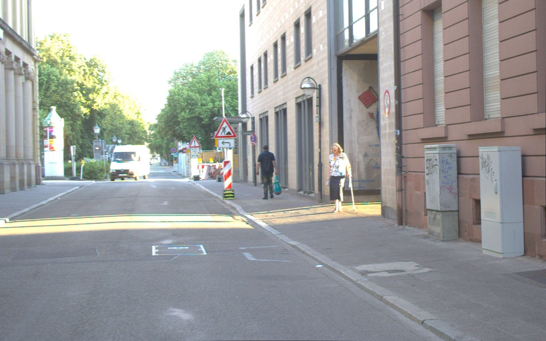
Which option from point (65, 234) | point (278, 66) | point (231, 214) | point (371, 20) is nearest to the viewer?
point (65, 234)

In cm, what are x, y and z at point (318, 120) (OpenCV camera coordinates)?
(155, -152, 3240)

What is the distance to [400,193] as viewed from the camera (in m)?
20.2

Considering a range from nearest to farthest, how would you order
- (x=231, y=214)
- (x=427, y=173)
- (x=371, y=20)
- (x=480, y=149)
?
(x=480, y=149) → (x=427, y=173) → (x=371, y=20) → (x=231, y=214)

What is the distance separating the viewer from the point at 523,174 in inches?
508

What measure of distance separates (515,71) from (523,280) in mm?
3616

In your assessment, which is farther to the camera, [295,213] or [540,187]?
[295,213]

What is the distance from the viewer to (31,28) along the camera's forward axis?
165 feet

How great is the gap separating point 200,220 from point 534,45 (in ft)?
40.7

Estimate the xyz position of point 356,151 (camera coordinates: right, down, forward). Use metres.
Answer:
(2.43, -0.45, 27.70)

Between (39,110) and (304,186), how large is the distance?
21425 millimetres

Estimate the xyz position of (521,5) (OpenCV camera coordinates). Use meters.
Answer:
(3.39, -2.17, 13.19)

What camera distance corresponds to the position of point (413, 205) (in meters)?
19.0

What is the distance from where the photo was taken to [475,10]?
15162 millimetres

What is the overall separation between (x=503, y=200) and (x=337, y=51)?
1510 cm

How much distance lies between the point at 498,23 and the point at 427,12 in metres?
3.16

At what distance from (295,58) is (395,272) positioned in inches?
931

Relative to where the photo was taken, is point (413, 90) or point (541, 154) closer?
point (541, 154)

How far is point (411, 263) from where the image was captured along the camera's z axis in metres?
13.3

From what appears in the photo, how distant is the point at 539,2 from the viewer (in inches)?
498

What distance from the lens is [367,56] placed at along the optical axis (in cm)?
2769

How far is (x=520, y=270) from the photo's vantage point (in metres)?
11.8

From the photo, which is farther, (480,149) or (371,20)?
(371,20)
